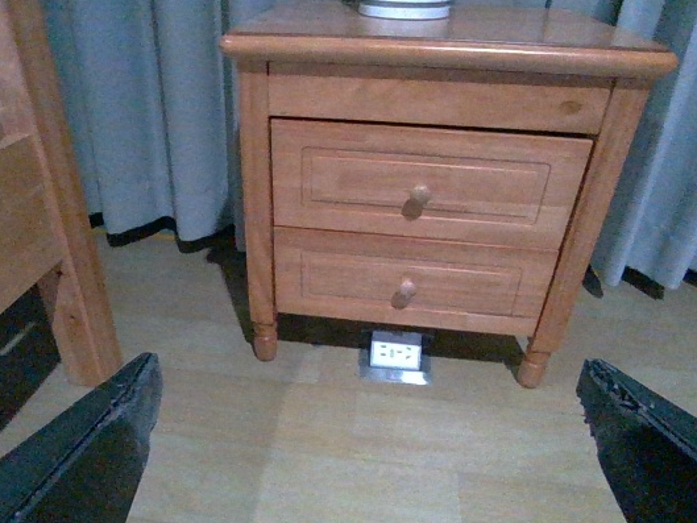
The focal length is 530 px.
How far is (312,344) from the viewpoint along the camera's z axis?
0.876 m

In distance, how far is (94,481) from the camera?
0.246 ft

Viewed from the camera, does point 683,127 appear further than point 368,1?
Yes

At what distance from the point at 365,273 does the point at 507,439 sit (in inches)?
11.84

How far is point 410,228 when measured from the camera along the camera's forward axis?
0.657 metres

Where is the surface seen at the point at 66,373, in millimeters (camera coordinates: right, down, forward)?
(-404, 161, 728)

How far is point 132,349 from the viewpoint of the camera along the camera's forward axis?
2.738ft

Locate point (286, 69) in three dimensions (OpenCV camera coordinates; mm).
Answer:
(-68, -209, 570)

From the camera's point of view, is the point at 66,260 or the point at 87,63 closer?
the point at 66,260

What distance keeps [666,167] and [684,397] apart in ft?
1.228

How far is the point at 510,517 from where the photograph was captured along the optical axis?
62.4cm

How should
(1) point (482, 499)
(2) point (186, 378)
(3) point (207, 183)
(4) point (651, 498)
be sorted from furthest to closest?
(3) point (207, 183) > (2) point (186, 378) > (1) point (482, 499) > (4) point (651, 498)

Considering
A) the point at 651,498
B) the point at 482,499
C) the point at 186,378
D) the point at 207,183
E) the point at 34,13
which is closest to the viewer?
the point at 651,498

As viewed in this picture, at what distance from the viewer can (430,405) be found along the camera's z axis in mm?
774

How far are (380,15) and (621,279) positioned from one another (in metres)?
0.751

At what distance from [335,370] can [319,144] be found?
1.223ft

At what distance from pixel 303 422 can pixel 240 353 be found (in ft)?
0.579

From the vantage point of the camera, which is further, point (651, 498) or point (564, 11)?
point (564, 11)

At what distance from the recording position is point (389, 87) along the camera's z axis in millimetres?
568

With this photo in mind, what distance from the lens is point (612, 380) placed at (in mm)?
94

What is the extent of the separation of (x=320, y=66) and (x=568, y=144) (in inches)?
11.25

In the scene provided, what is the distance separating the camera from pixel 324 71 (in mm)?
566

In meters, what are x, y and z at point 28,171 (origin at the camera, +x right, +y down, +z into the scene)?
(-0.346, -0.097, 0.548)
